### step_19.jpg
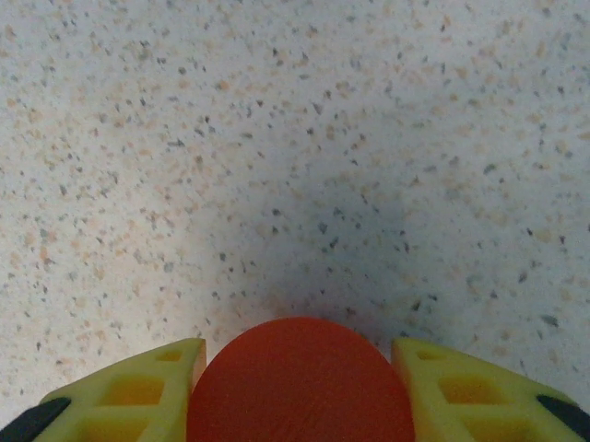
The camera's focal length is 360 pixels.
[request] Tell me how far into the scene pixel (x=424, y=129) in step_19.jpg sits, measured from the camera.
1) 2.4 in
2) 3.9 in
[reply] 2
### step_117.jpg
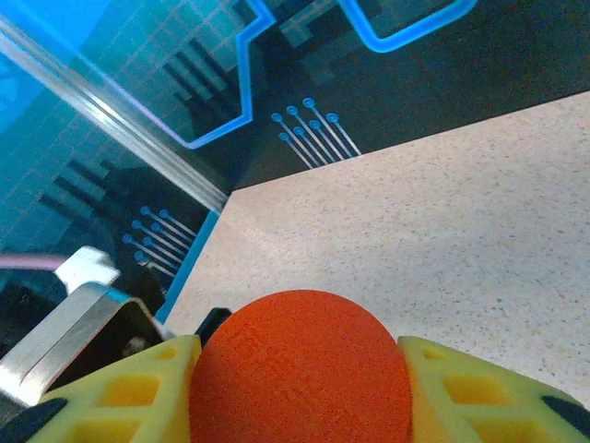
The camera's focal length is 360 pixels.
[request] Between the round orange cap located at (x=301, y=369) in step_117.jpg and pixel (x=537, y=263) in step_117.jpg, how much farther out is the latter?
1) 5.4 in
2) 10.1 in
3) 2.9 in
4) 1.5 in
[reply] 2
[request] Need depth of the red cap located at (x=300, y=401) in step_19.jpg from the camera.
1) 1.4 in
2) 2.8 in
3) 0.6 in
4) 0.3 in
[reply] 2
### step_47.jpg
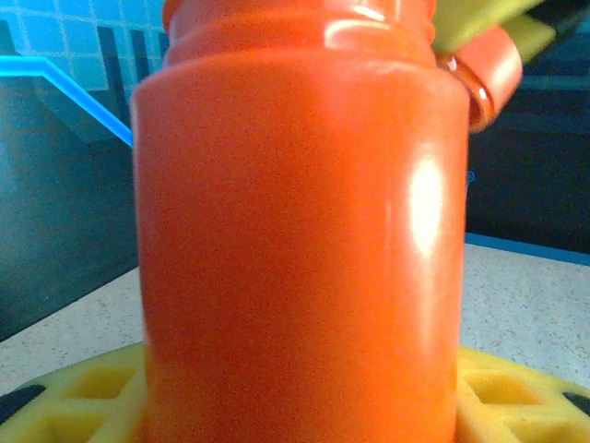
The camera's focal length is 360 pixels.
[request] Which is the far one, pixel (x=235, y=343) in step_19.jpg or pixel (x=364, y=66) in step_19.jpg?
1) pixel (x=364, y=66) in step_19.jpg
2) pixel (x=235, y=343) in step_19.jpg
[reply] 1
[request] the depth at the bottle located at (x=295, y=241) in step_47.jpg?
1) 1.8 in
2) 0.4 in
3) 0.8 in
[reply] 1
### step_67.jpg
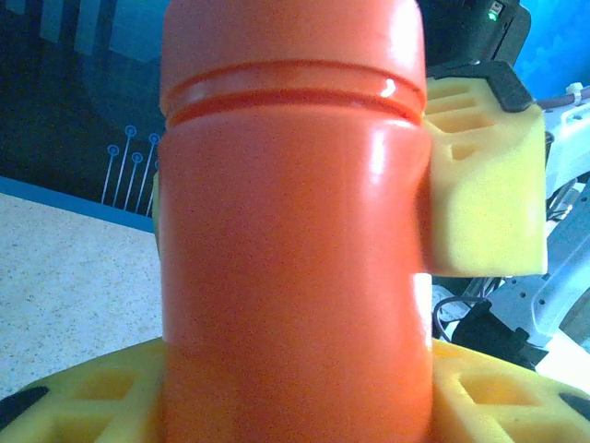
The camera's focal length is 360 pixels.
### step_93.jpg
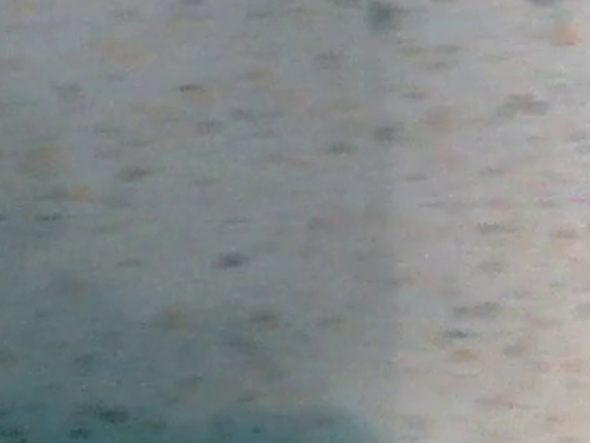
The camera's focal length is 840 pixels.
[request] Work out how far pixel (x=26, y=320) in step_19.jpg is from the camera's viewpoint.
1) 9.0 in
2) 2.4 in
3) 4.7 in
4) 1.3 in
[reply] 3
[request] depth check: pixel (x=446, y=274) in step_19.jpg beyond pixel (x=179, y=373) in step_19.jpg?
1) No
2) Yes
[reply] 2
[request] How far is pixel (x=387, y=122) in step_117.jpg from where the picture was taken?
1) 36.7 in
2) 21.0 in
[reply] 2
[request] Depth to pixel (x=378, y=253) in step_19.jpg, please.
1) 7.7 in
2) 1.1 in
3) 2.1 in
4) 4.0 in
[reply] 4
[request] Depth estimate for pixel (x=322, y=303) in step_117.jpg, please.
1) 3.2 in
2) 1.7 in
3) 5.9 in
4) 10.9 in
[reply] 1
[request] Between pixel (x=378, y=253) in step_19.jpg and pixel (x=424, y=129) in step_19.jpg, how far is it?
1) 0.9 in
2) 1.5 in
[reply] 2
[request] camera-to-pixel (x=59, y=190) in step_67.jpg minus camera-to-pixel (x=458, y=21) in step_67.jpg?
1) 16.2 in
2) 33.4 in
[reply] 1
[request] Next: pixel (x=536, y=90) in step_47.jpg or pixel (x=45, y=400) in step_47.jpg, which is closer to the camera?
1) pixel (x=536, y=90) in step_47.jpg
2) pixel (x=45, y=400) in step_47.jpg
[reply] 2
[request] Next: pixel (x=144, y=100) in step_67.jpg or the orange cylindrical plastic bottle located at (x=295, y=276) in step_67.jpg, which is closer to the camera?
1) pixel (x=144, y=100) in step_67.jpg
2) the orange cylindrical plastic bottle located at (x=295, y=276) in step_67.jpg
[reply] 2
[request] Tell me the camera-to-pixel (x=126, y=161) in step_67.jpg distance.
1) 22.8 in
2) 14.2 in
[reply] 1
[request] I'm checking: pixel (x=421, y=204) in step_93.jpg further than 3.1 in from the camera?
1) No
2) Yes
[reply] 2
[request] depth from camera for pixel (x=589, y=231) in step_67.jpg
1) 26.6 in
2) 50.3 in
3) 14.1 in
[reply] 3
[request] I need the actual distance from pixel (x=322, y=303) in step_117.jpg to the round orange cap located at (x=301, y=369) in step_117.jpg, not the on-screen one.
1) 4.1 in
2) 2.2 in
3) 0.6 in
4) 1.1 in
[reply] 3
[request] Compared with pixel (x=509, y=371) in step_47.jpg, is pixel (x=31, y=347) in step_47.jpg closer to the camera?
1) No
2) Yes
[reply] 1
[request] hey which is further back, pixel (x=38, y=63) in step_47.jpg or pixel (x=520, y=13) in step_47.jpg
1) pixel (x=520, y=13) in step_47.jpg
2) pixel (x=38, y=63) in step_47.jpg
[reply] 2
